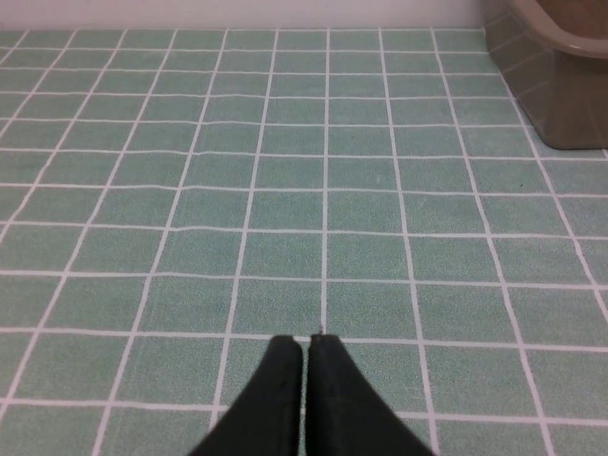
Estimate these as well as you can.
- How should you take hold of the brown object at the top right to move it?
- Move so that more of it is in view, then open your fingers and pinch its rim.
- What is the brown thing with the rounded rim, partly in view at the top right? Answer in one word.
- Container
- The box at <594, 95>: more than 20 cm from the lens or not?
- yes
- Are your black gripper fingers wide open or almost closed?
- Almost closed
